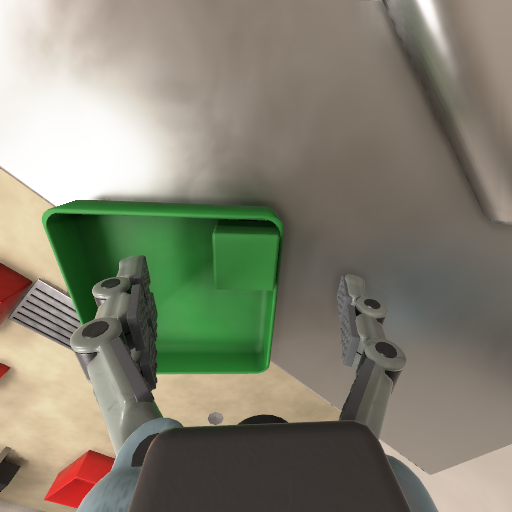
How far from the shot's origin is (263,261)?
0.129 meters

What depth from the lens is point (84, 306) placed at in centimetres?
14.9

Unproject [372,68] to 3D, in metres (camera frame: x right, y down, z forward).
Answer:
(0.060, -0.096, 0.116)

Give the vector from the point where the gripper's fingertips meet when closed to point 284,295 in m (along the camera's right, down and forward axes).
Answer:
(0.028, 0.012, 0.033)

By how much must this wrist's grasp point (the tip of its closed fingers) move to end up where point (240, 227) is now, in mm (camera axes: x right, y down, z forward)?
(-4, -36, -14)

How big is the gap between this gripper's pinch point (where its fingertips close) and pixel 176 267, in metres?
0.054

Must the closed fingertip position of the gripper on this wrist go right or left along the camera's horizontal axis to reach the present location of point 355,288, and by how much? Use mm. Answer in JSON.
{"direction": "right", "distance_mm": 62}

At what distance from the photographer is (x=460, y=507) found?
1.292 metres

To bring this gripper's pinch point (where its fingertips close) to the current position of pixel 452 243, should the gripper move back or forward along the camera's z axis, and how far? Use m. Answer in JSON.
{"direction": "forward", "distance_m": 0.019}

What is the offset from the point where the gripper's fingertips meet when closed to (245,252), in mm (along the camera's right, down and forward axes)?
(-1, -21, -19)

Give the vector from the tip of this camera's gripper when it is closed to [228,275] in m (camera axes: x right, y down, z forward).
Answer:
(-0.011, -0.008, -0.012)

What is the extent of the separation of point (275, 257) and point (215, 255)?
1.33 inches

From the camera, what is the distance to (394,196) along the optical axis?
146 mm

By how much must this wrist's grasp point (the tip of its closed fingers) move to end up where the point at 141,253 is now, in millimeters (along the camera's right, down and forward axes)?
(-72, -21, 8)

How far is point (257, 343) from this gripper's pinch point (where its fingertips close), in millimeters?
76

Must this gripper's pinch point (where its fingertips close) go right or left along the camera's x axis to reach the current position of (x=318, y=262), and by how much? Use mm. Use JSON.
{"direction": "right", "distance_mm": 51}

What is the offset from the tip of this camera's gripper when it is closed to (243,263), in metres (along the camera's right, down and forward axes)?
(-0.002, -0.015, -0.015)

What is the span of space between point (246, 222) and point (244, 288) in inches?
1.60

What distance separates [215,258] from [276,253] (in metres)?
0.035

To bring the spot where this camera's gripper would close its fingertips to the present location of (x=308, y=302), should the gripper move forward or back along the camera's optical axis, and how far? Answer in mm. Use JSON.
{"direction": "forward", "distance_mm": 37}
